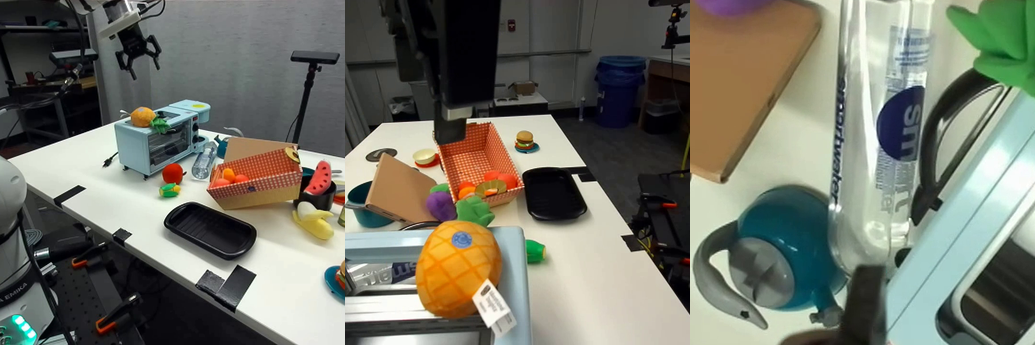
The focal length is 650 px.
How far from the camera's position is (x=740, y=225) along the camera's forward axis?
62.9cm

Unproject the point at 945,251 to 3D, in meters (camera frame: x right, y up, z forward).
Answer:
(0.048, -0.045, 0.370)

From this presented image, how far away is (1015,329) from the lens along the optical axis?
1.294 feet

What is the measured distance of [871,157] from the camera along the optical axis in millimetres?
530

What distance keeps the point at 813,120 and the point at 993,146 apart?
0.309 m

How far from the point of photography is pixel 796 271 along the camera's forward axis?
597mm

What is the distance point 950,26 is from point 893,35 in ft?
0.193

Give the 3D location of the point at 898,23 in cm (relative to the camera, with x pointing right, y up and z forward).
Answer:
(2.8, 11.3, 50.1)

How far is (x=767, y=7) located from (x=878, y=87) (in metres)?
0.142

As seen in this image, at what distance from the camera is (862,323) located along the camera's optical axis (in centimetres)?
12.8

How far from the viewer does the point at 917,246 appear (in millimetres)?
379

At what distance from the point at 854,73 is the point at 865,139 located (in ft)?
0.171

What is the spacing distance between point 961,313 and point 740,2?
1.034 feet

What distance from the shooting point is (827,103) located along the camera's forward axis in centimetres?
61.1

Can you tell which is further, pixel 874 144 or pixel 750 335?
pixel 750 335

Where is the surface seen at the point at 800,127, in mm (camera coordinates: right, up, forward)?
(-57, 42, 633)

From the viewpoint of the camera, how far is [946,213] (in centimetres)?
36.4

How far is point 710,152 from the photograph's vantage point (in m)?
0.539

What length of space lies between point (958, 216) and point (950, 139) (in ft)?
0.687
